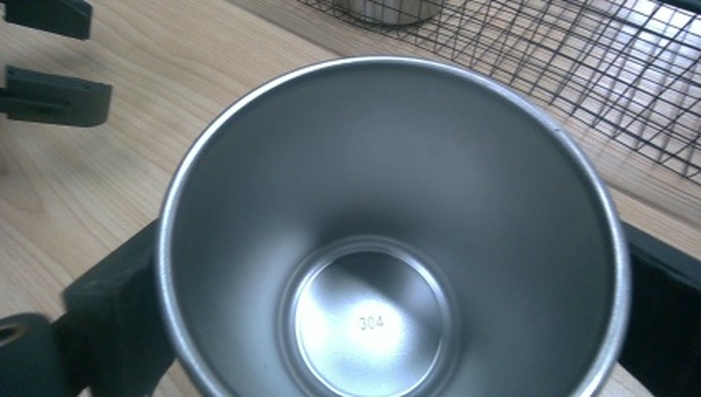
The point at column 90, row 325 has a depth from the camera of six centimetres.
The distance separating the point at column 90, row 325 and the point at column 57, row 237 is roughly sixteen centimetres.
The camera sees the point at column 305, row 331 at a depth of ten centimetres.
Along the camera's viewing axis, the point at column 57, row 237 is eighteen centimetres out.
